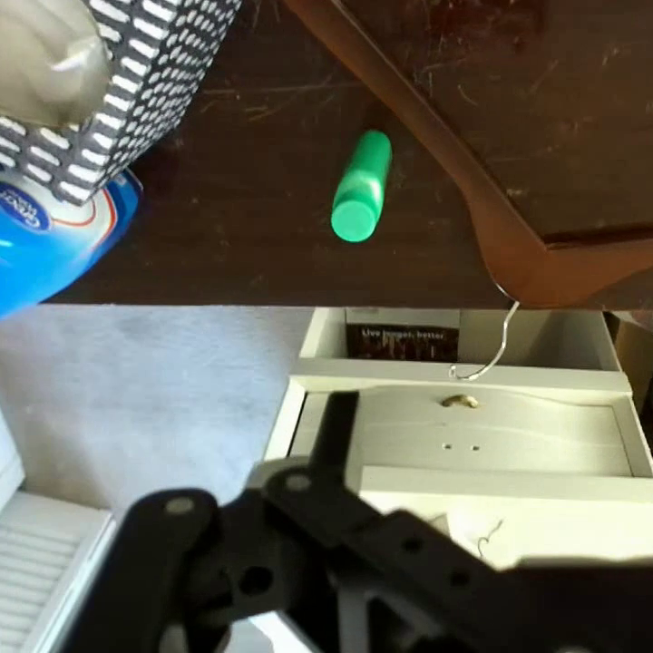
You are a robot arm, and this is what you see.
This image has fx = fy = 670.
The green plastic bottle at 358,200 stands 10.3 cm high.
